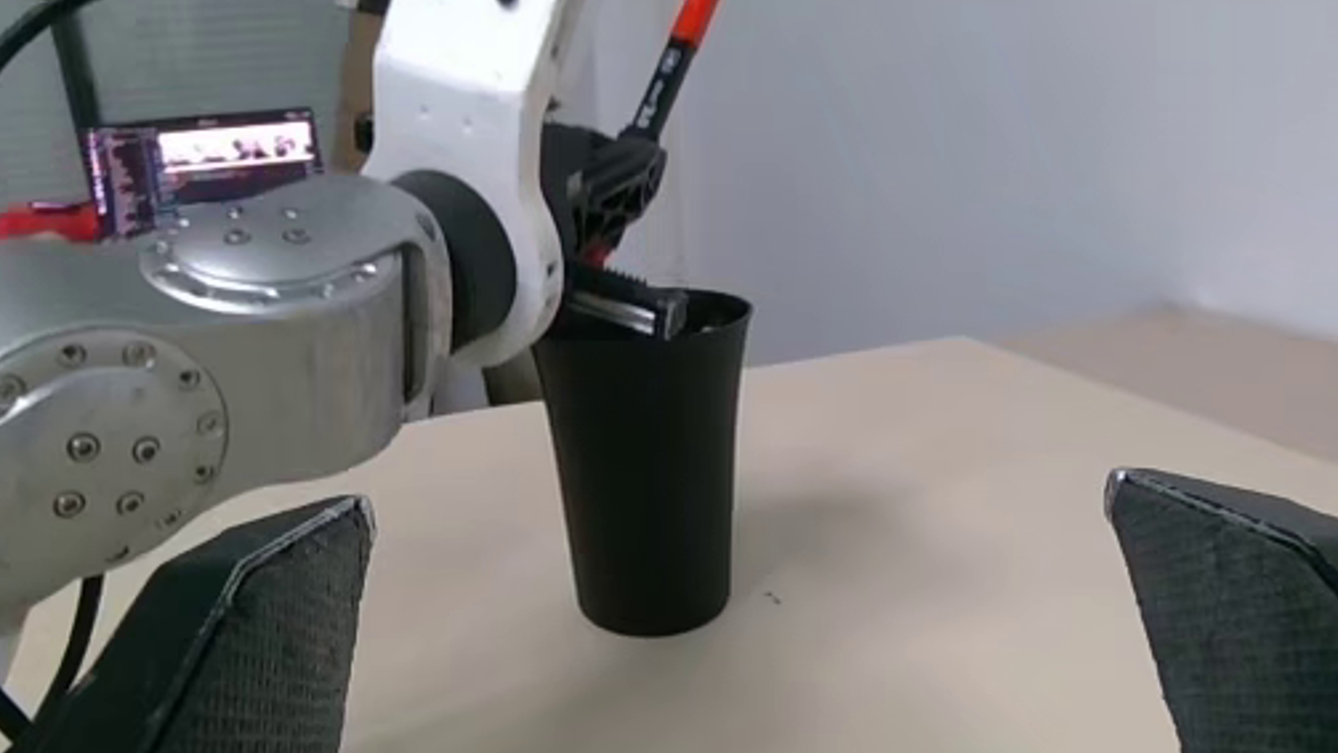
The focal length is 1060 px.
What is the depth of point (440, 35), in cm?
24.7
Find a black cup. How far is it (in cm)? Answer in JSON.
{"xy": [626, 488], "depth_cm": 35.5}
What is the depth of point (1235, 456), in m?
0.497
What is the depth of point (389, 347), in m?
0.229
